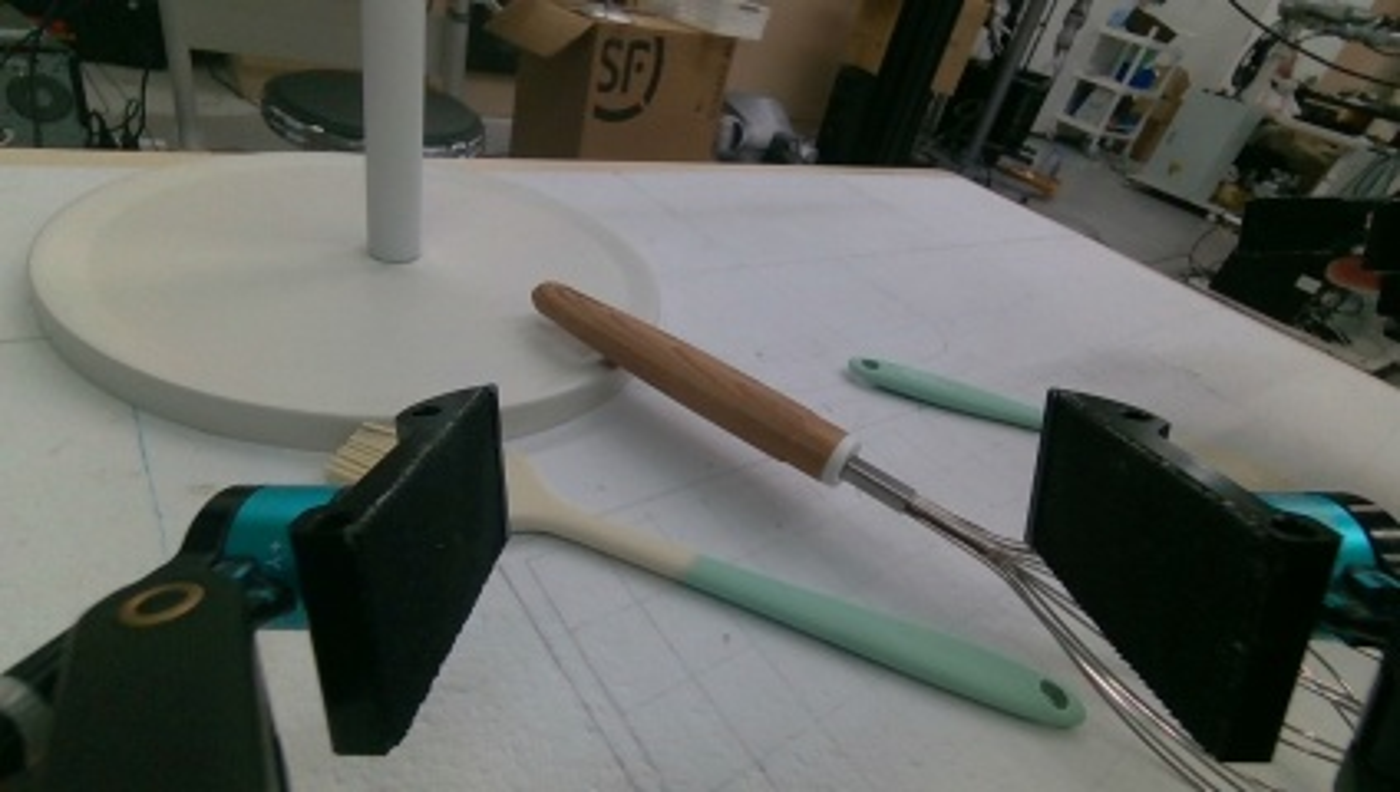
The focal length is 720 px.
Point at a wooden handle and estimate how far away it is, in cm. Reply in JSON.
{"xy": [737, 404], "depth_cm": 21.3}
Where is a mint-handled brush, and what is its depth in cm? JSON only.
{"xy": [929, 655], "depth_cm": 18.3}
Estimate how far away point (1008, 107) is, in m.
3.42
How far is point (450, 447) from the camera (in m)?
0.08
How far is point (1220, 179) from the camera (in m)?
3.58
